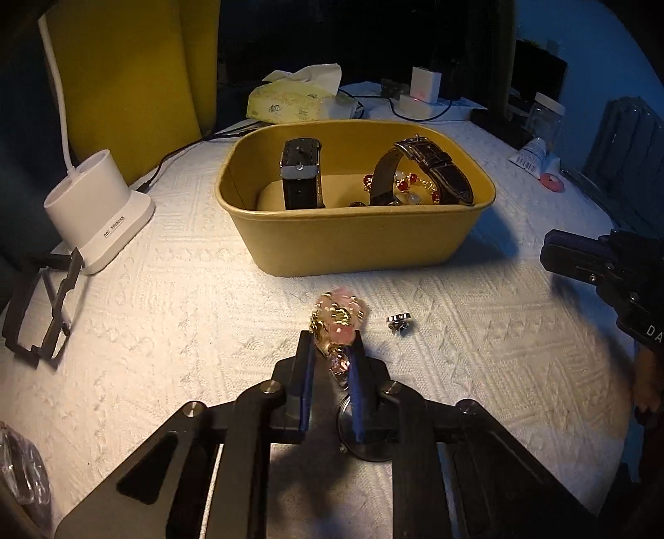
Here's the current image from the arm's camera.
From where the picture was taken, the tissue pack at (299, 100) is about 238 millimeters away.
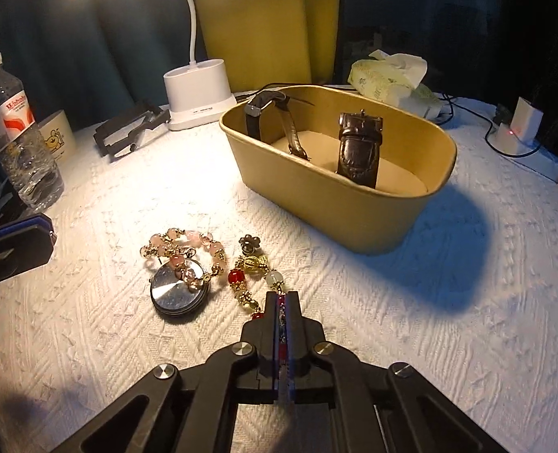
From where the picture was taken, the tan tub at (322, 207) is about 140 millimeters away.
